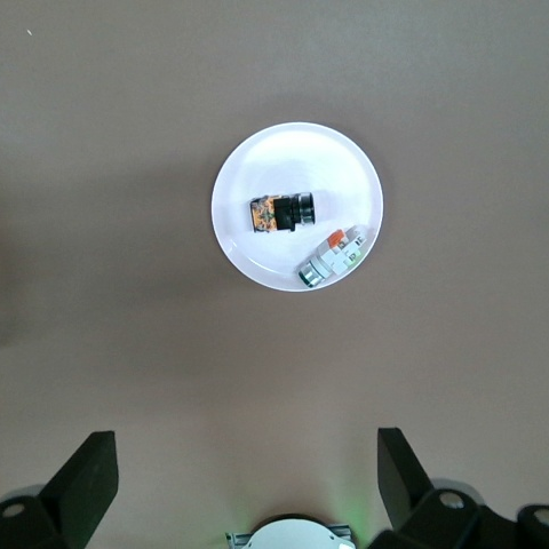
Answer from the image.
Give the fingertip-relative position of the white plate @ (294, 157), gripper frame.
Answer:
The move is 0.034 m to the right, 0.150 m up and 0.326 m forward.
